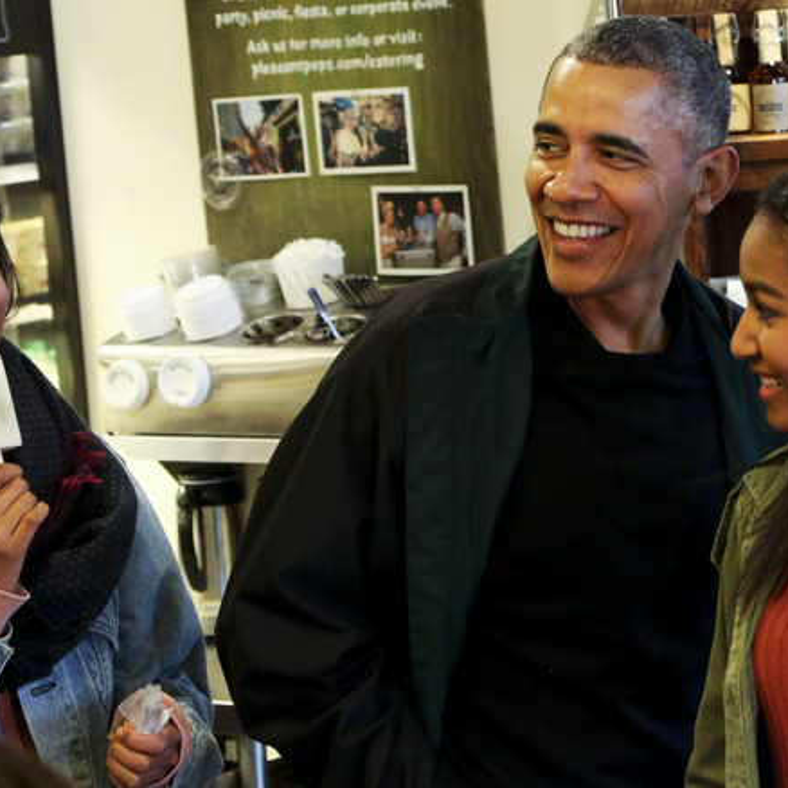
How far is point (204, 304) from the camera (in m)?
3.543
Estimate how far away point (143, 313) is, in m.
3.619
